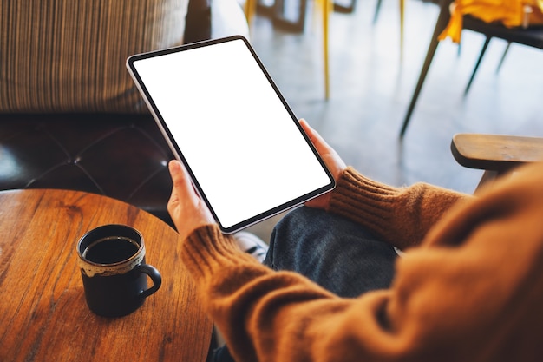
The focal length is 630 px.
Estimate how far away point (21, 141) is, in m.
1.08
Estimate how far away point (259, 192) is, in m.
0.80
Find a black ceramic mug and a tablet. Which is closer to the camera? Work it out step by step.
Black ceramic mug: at (115, 270), depth: about 67.1 cm
Tablet: at (231, 129), depth: about 82.3 cm
Compare the depths: 67.1 < 82.3
Closer to the camera: black ceramic mug
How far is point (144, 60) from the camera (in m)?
0.81
